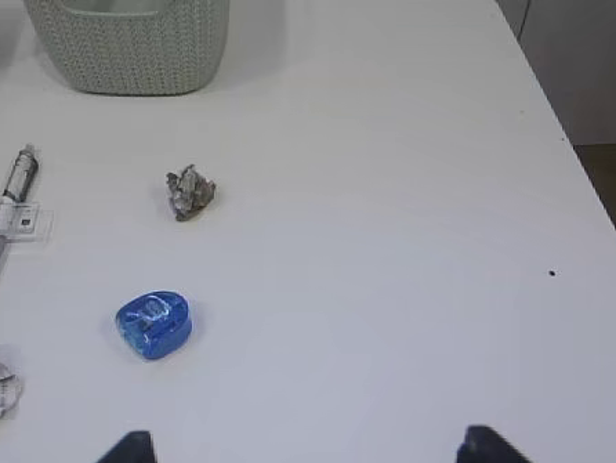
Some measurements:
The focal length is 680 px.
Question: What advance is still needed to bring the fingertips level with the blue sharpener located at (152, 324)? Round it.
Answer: 25cm

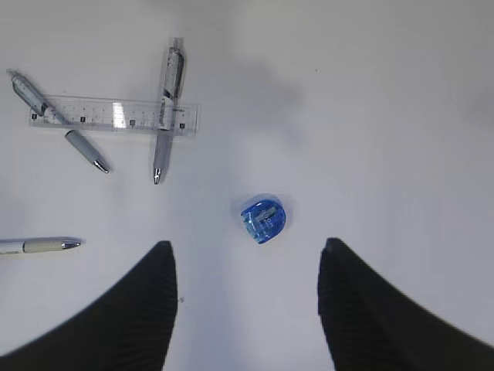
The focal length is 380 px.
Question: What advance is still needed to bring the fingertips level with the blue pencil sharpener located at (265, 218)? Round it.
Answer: 21cm

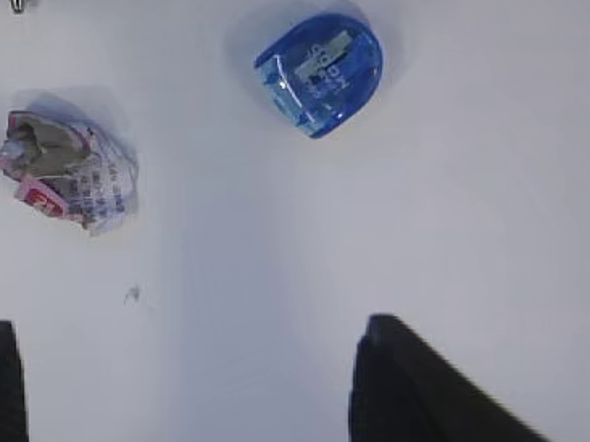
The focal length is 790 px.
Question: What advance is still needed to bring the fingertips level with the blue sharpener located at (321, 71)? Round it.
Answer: 16cm

